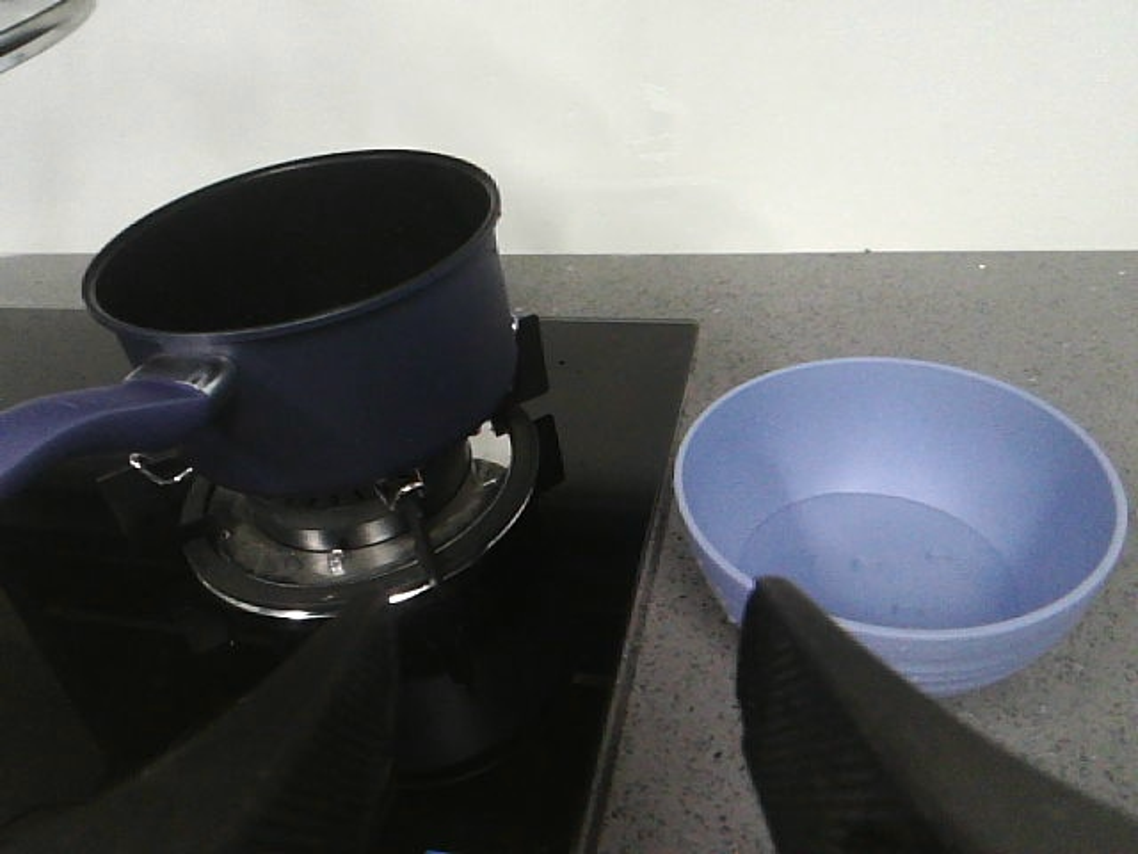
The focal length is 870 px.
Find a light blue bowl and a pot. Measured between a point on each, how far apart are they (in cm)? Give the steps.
Light blue bowl: at (934, 502), depth ≈ 36.8 cm
Pot: at (239, 301), depth ≈ 41.5 cm
Difference across the image ≈ 32.3 cm
Depth difference = 41.5 − 36.8 = 4.7 cm
Distance = √(difference across the image² + depth difference²) = √(32.3² + 4.7²) = 32.6 cm
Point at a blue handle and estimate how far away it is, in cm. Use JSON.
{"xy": [148, 413], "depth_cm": 27.9}
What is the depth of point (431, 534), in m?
0.400
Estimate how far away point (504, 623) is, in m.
0.369
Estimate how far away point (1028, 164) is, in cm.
54.7
